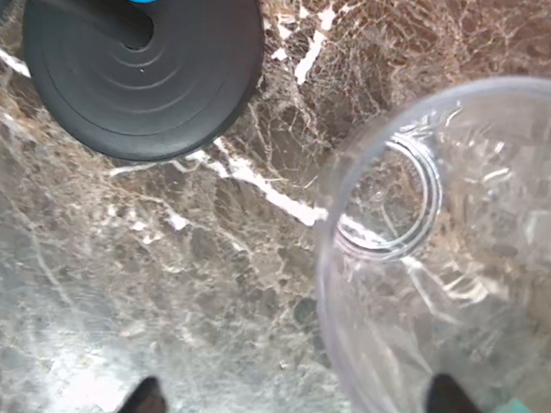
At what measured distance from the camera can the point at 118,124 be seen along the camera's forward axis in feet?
0.727

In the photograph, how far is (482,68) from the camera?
232 millimetres

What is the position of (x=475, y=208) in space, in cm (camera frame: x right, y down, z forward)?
(10.2, 0.0, 24.1)

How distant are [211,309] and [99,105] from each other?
0.109m

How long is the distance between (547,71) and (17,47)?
0.270 m

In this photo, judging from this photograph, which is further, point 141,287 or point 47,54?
point 141,287

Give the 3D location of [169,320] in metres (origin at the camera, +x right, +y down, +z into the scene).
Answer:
(-0.053, 0.051, 0.251)

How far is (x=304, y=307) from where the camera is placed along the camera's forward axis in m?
0.250

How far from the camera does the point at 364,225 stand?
244mm

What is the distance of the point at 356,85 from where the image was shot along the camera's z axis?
0.233 metres

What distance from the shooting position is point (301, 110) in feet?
0.772

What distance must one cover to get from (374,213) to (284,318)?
0.068 metres

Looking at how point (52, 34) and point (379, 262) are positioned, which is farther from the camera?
point (379, 262)

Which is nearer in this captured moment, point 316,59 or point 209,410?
point 316,59

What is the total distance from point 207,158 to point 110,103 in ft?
0.171

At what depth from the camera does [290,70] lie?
0.232m

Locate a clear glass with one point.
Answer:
(505, 263)

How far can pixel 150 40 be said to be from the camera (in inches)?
8.31
